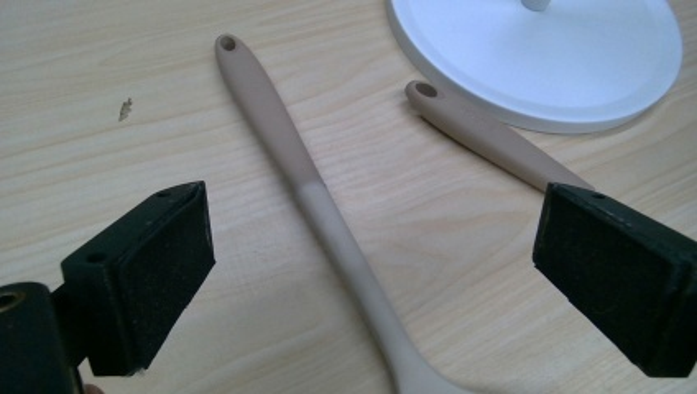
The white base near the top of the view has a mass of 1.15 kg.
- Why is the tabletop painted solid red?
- It isn't red; it's light wood grain.
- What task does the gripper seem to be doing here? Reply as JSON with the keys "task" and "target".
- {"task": "reaching to pick up a utensil", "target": "brown-handled kitchen utensil"}
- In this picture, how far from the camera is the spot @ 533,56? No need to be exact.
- 9in
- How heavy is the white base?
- The white base has a mass of 1.15 kg.
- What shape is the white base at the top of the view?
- Round, like a flat disc.
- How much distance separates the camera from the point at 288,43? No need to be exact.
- 9in
